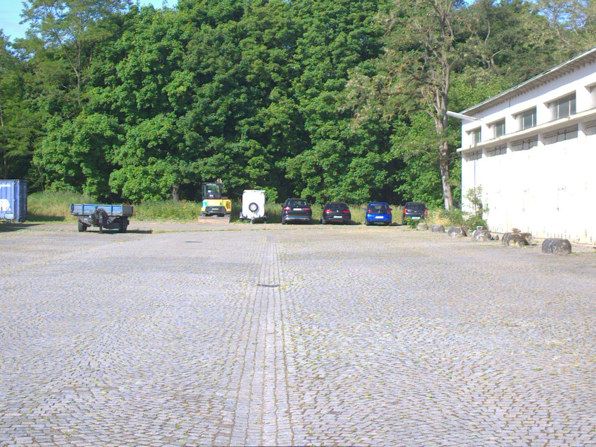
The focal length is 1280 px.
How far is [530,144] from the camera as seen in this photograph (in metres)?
49.7

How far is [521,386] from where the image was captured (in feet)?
33.7

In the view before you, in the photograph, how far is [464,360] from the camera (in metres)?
12.0

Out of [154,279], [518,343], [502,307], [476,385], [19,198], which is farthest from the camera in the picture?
[19,198]

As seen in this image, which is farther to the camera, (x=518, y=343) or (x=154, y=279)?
(x=154, y=279)

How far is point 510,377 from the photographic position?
1076cm

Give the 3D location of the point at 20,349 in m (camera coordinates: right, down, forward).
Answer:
(-2.79, 1.25, 12.77)

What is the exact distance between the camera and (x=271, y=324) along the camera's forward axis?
1646 cm

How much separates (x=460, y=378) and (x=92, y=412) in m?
3.43

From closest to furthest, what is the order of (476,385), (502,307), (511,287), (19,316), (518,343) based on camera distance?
(476,385)
(518,343)
(19,316)
(502,307)
(511,287)

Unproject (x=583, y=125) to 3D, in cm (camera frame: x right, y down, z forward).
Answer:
(905, -308, 4061)

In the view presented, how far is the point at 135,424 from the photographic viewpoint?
8.57 metres

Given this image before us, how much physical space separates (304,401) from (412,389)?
39.1 inches

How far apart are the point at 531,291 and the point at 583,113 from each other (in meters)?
22.1

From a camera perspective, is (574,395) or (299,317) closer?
(574,395)

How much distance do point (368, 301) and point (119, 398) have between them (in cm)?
996

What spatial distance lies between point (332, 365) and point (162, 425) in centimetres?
343

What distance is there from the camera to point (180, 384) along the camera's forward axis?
10.5 meters

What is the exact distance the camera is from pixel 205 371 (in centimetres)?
1138

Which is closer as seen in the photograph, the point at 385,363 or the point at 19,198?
the point at 385,363

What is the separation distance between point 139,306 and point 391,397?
8.96 metres

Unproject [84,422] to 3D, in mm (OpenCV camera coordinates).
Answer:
(-1447, 1338, 8632)

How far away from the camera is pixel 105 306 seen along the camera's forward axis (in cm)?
1806
